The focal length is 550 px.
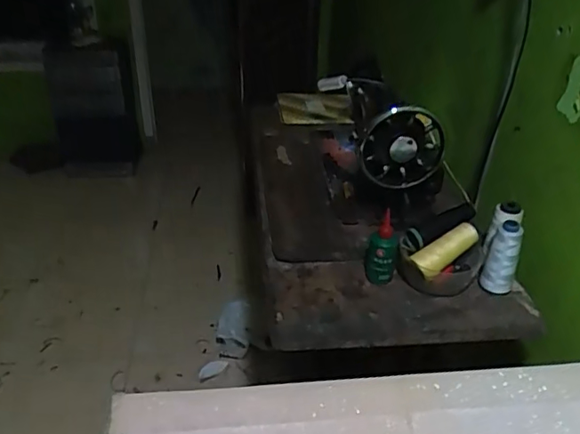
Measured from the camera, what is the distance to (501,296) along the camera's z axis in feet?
2.654

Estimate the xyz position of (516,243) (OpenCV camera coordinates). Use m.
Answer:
(0.312, 0.036, 0.762)

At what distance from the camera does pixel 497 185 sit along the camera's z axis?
93.4cm

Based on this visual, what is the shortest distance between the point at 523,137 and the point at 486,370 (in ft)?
1.286

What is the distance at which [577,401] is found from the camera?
634mm

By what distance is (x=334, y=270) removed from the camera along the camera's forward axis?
85.4 centimetres

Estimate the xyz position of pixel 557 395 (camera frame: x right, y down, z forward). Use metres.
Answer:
(0.312, 0.208, 0.646)

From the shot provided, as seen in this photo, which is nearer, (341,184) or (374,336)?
(374,336)

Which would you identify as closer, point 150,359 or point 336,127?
point 336,127

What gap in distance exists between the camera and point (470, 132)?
3.537 feet

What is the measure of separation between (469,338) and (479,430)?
16.5cm

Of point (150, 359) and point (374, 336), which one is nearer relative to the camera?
point (374, 336)

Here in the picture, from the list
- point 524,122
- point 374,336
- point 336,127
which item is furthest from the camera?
point 336,127

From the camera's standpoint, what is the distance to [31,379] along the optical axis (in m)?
1.556

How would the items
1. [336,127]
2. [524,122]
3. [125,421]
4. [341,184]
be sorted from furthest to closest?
[336,127] → [341,184] → [524,122] → [125,421]

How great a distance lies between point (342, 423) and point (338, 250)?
0.319 metres

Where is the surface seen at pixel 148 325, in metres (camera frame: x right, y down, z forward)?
(-0.452, 0.344, 1.762)

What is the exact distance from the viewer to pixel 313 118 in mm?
1301

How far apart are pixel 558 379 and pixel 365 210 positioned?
0.401m

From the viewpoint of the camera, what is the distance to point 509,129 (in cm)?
89.0

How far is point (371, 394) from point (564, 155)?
442 mm

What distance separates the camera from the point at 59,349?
1.694m

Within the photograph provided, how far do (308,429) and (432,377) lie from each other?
0.170 metres
